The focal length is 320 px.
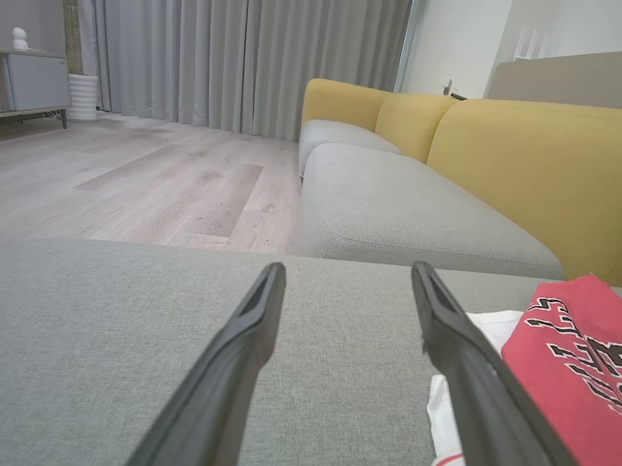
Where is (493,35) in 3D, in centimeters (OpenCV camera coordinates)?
(98.0, -107.3, 162.2)

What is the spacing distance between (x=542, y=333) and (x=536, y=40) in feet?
6.242

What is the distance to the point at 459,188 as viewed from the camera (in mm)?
1023

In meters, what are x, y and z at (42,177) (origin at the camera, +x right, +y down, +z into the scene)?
(-1.200, -0.250, 1.521)

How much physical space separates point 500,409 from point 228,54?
3696 millimetres

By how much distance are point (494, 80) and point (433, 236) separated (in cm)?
148.5

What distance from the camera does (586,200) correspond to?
0.653m

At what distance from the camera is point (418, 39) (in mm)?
2768

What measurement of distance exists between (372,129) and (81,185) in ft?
6.613

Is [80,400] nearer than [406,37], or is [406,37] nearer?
[80,400]

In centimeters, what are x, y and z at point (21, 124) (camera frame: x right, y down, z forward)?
(-198.9, -74.8, 234.1)

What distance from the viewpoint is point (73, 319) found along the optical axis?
25.5 centimetres

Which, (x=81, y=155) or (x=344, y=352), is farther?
(x=81, y=155)

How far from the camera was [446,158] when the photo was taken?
136.6 centimetres

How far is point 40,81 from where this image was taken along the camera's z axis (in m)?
2.106

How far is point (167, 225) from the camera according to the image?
4.112 ft

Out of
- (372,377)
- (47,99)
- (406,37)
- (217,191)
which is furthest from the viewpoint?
(406,37)

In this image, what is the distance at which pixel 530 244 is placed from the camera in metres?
0.639

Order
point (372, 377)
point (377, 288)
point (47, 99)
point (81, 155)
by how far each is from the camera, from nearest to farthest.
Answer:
point (372, 377), point (377, 288), point (81, 155), point (47, 99)

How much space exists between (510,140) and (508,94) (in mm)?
726

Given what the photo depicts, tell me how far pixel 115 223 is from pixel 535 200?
137.3cm

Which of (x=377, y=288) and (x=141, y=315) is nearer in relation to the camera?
(x=141, y=315)

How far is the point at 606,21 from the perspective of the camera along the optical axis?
1178 millimetres
